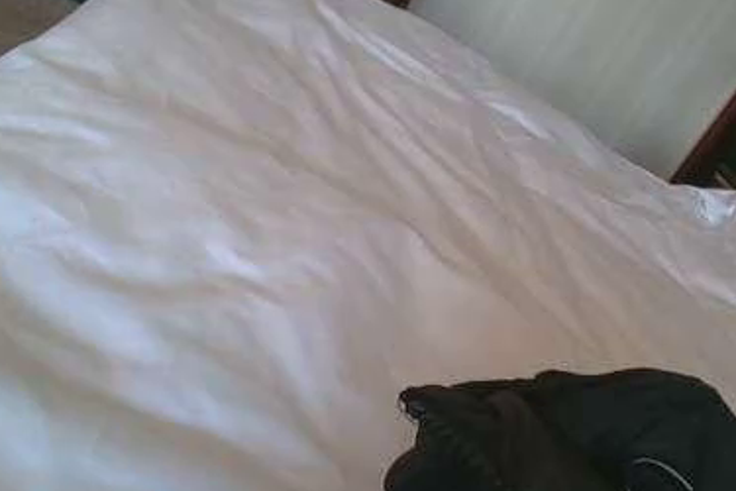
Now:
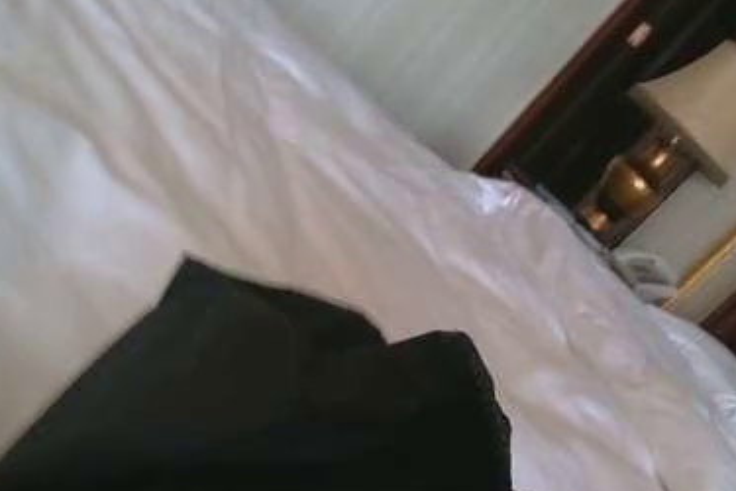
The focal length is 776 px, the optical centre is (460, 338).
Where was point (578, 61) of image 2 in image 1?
out of view
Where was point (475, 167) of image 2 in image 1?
[681, 171]
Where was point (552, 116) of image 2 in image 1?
out of view
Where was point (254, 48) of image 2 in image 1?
[488, 107]
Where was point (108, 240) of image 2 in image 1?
[451, 317]
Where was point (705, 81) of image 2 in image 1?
out of view
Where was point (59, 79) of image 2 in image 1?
[377, 181]
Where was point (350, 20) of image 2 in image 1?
[541, 48]
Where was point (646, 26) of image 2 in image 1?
out of view
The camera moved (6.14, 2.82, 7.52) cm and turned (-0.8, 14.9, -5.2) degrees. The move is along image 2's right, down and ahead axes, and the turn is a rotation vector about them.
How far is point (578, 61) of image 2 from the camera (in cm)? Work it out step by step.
In image 1: out of view, so can't triangulate
Depth by eye ≈ 358.8 cm
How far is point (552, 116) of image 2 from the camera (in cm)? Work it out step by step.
In image 1: out of view, so can't triangulate
Depth by eye ≈ 367.4 cm
